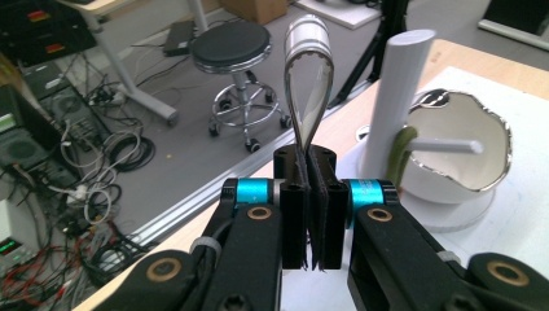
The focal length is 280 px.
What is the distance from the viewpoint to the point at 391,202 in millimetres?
79

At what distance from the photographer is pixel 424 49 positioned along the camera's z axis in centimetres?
13.0

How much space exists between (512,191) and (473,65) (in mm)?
305

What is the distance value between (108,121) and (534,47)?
2.459 meters

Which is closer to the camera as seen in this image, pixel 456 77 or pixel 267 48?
pixel 456 77

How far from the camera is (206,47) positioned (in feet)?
3.456

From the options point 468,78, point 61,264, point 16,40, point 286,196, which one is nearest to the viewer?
point 286,196

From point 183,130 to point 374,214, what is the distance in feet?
4.717

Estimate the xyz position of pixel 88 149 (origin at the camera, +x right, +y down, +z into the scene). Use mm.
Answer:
(-913, -30, 1370)

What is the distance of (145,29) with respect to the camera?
1.809 meters

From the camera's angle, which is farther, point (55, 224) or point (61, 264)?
point (55, 224)

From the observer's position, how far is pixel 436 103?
300 mm

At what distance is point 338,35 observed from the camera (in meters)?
1.869

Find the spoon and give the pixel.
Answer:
(310, 78)

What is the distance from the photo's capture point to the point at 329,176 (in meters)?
0.086

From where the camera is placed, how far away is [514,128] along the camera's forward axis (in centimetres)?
41.7

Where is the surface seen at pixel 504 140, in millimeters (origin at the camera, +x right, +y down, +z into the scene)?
(255, -17, 310)

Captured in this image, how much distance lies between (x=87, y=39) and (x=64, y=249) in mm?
1634
